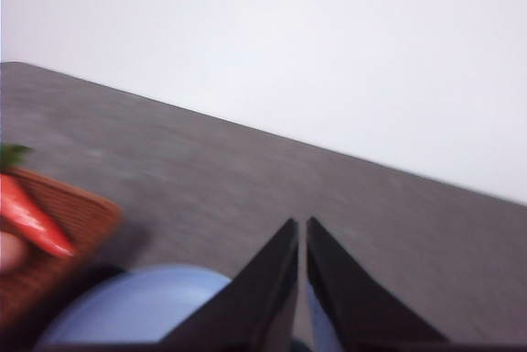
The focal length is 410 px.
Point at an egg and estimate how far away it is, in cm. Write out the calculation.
Position in the image: (13, 247)
Edge pixels: (14, 235), (14, 269)
Size in pixels = 269 − 235 = 34 px
Physical size ≈ 3.6 cm
Depth = focal length × physical size ÷ size in pixels = 410 × 3.6 ÷ 34 = 43.4 cm
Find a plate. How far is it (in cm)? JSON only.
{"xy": [137, 306], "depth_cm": 41.9}
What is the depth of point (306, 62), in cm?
71.1
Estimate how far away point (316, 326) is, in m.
0.100
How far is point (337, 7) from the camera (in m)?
0.653
